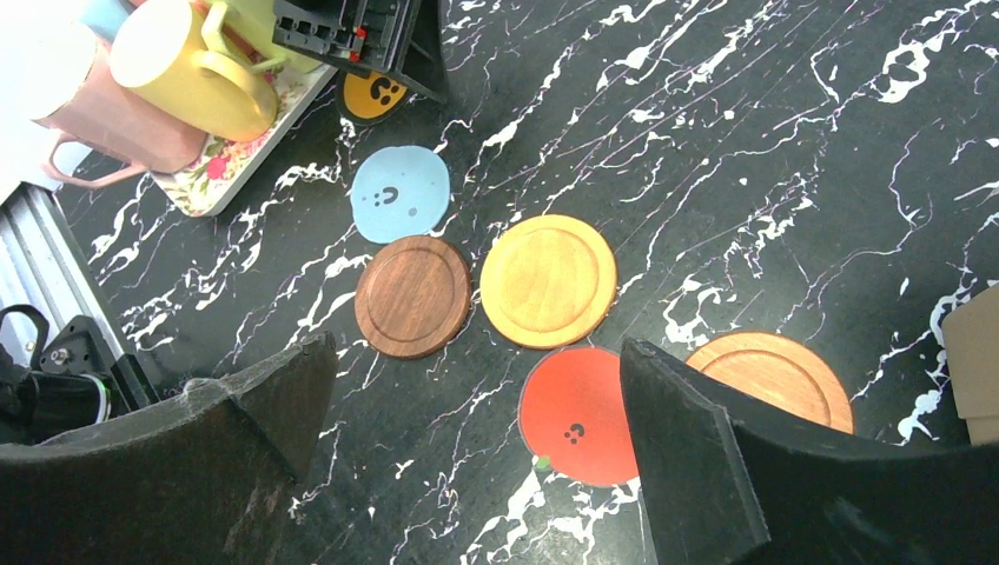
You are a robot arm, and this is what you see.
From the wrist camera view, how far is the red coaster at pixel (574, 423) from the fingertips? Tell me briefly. The distance separating the red coaster at pixel (574, 423) from the fingertips is 175 mm.
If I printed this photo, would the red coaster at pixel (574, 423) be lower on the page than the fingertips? Yes.
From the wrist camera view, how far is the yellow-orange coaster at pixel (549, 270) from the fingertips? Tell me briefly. The distance separating the yellow-orange coaster at pixel (549, 270) from the fingertips is 189 mm.
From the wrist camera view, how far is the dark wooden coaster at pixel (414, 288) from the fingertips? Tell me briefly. The distance separating the dark wooden coaster at pixel (414, 288) from the fingertips is 219 mm.
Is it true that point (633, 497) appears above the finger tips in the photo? No.
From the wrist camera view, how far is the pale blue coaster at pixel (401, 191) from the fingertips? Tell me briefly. The distance separating the pale blue coaster at pixel (401, 191) from the fingertips is 272 mm.
